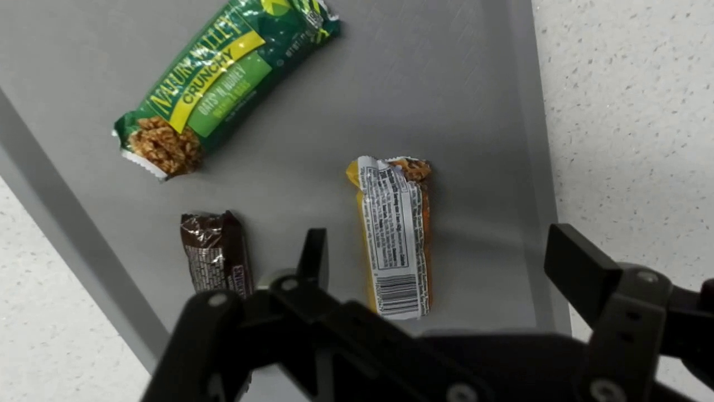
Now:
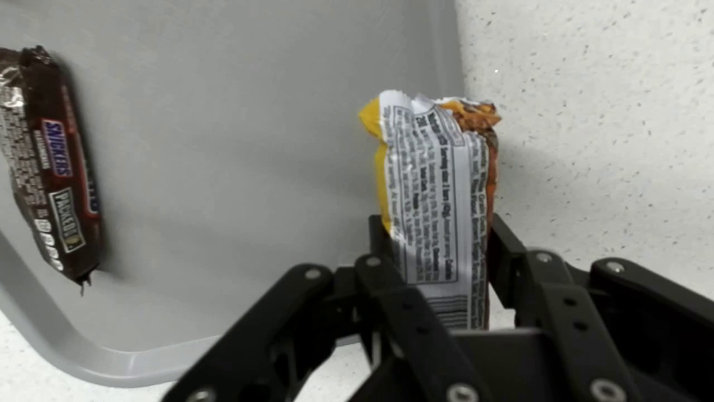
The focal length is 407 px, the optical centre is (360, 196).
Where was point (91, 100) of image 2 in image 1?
[258, 241]
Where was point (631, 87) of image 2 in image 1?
[691, 194]
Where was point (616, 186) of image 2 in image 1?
[681, 268]
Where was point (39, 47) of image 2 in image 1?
[227, 211]
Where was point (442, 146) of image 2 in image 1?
moved
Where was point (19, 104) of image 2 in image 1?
[220, 260]
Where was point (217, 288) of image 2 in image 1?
hidden
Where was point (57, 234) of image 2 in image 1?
hidden
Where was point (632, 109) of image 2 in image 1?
[692, 209]
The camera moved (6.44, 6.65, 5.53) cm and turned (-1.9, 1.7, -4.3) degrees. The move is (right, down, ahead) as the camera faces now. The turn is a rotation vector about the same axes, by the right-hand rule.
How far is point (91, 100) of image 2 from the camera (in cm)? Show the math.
Match in image 1: (258, 241)
Lens distortion: small
Corrected for the turn = (258, 241) rotated by (1.9, -1.7, 4.3) degrees = (243, 219)
Disparity in x = 243 − 91 = 152 px
Pixels from centre = 243 − 360 = -117 px
Depth = (focal length × move right − pixels from centre × move ahead) ÷ disparity = (407 × 6.44 − (-117) × 5.53) ÷ 152 = (2621.08 − (-647.01)) ÷ 152 = 3268.09 ÷ 152 = 21.5 cm
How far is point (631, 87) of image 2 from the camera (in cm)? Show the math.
Match in image 1: (691, 194)
Lens distortion: small
Corrected for the turn = (691, 194) rotated by (1.9, -1.7, 4.3) degrees = (671, 205)
Disparity in y = 205 − 87 = 118 px
Pixels from centre = 205 − 196 = 9 px
Depth = (focal length × move down − pixels from centre × move ahead) ÷ disparity = (407 × 6.65 − 9 × 5.53) ÷ 118 = (2706.55 − 49.77) ÷ 118 = 2656.78 ÷ 118 = 22.5 cm
